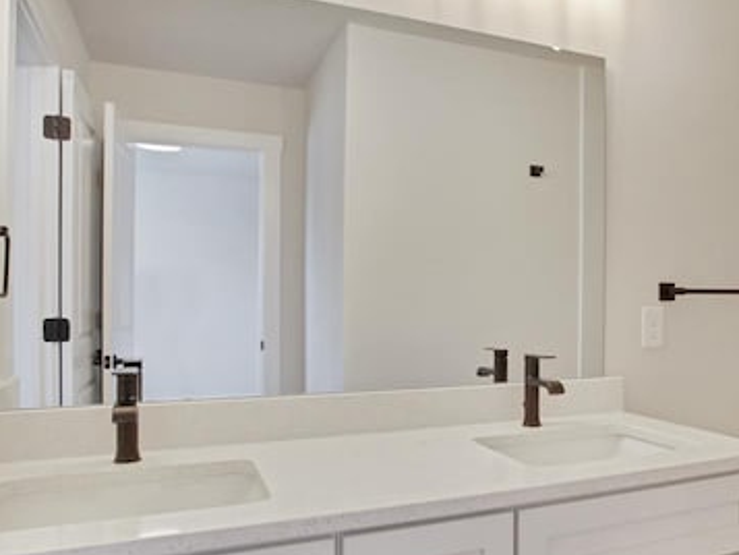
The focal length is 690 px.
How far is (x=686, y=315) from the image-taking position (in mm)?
1952

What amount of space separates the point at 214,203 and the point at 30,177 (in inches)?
13.8

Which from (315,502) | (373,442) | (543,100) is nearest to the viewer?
(315,502)

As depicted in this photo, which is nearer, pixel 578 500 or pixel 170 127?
pixel 578 500

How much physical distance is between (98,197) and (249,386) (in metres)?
0.51

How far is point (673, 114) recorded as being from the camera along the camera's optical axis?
6.39 feet

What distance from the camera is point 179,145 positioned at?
5.20ft

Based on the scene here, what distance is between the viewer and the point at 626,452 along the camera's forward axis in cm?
160

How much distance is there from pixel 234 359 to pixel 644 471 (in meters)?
0.90

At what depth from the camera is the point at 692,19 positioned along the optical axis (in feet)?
6.46

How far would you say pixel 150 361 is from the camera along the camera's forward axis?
1.56m

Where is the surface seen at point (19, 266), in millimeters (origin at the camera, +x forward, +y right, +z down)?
(1512, -688, -22)

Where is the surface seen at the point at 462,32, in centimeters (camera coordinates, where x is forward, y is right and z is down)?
(175, 24, -63)

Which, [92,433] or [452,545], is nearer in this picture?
[452,545]

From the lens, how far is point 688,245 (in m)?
1.95

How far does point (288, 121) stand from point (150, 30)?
0.33 meters

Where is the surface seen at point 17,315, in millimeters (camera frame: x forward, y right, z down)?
(1516, -694, 78)

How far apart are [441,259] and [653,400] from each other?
2.54 feet

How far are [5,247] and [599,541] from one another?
127 cm

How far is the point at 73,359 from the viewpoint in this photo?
152 centimetres

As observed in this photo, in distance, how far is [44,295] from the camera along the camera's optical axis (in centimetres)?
153

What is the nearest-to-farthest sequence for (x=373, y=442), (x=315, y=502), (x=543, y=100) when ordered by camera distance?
(x=315, y=502)
(x=373, y=442)
(x=543, y=100)

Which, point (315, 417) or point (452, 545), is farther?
point (315, 417)
